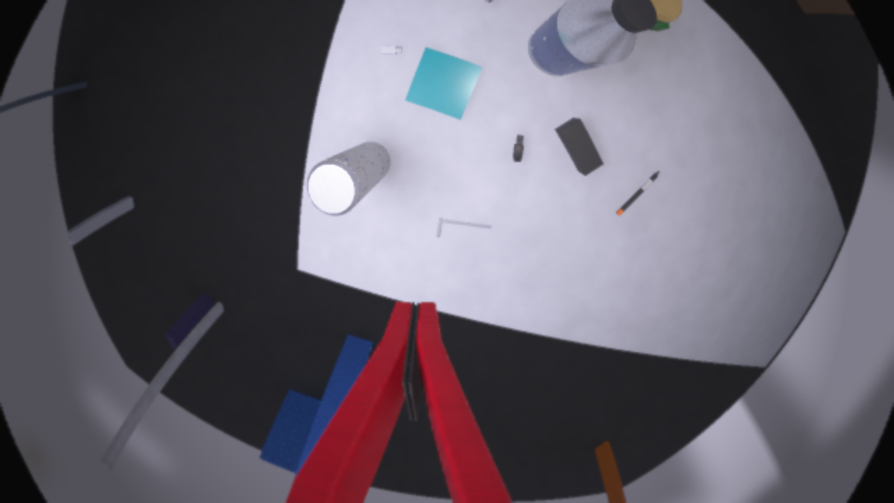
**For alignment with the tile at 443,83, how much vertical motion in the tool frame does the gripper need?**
8.8 centimeters up

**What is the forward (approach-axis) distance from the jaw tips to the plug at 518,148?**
about 27.4 centimeters

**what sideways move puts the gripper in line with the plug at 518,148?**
10.0 centimeters to the right

